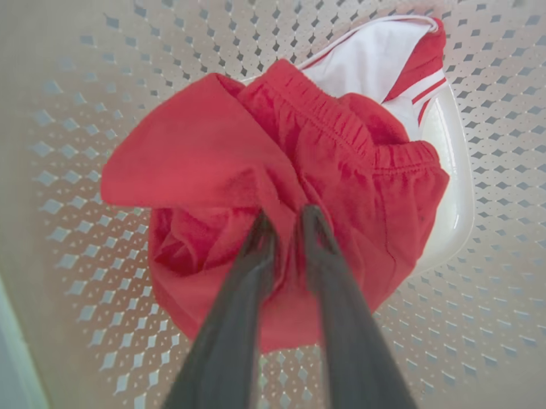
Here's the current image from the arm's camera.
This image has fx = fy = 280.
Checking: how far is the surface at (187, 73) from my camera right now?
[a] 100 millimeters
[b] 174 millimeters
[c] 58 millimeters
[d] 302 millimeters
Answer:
b
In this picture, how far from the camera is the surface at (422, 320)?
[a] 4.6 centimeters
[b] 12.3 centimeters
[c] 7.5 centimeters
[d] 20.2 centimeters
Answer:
d
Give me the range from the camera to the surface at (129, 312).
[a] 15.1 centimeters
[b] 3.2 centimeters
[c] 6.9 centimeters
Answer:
a
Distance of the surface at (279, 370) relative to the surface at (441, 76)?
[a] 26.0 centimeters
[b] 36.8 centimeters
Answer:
a
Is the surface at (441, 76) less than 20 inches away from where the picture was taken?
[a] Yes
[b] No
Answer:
a
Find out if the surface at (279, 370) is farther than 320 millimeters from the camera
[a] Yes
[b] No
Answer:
b
